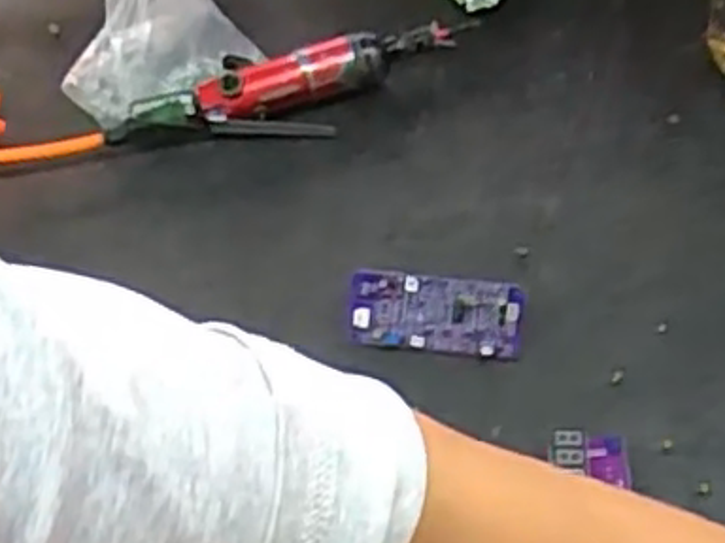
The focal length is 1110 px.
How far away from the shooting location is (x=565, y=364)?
26.73 inches

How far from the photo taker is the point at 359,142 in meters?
0.82

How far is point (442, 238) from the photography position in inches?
30.31

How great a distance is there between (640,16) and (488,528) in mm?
694

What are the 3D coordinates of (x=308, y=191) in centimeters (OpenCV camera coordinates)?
(-3.7, -5.8, 80.0)

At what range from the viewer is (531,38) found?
0.89 meters

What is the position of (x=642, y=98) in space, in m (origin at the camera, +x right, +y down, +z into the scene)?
(0.213, -0.131, 0.823)

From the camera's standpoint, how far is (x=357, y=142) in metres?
0.82

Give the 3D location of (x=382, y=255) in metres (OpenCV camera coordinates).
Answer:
(0.015, -0.011, 0.776)

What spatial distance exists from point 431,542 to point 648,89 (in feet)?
1.99

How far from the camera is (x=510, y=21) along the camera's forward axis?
895 mm

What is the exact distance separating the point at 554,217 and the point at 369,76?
19.0 centimetres

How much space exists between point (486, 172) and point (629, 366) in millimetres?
192

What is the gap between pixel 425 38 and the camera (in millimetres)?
844

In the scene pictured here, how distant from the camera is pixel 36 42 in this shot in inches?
36.78

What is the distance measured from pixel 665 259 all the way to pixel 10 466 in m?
0.57

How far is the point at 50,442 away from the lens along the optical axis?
0.23 m
